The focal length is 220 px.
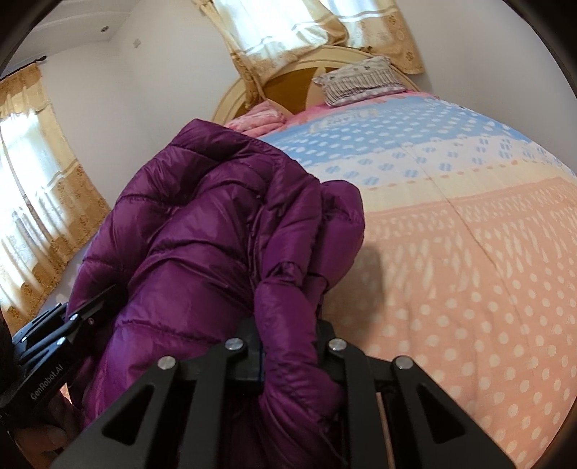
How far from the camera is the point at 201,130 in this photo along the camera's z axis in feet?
0.514

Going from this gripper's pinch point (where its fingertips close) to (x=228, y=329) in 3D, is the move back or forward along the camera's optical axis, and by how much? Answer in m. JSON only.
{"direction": "back", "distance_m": 0.029}

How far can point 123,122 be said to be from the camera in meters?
1.486

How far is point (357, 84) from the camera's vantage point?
1.089 meters

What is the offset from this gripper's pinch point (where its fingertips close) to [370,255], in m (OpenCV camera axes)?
(0.093, -0.027, 0.092)

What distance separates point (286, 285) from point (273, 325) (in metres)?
0.021

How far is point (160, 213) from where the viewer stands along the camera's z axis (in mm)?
154

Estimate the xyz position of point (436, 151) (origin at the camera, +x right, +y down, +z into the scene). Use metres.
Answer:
(0.303, -0.186, 0.326)

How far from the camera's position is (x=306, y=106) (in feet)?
4.839

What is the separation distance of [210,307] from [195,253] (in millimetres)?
33

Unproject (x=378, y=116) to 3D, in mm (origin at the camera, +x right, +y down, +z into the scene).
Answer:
(349, -471, 649)

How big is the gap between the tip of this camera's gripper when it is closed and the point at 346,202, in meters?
0.078

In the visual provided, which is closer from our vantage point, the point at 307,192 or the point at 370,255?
the point at 307,192

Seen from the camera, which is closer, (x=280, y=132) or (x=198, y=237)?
(x=198, y=237)

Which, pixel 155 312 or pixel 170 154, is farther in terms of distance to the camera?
pixel 170 154

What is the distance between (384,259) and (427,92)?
1825 mm

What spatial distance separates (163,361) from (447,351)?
0.564 ft

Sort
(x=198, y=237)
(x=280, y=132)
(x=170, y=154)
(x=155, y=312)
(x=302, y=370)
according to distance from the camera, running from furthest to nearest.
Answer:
(x=280, y=132), (x=170, y=154), (x=198, y=237), (x=155, y=312), (x=302, y=370)

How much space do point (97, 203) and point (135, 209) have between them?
178.3cm

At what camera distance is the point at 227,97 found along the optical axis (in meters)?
1.531

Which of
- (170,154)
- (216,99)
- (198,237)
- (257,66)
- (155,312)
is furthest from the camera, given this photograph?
(216,99)

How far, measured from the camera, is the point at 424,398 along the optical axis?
1.87 inches

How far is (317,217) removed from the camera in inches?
4.88

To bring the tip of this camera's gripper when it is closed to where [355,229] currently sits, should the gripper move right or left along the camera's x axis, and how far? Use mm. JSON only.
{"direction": "right", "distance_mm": 44}

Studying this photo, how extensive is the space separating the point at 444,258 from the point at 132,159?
2.312m

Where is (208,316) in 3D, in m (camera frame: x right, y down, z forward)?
(-0.035, 0.034, 0.099)

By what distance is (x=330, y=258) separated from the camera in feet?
0.381
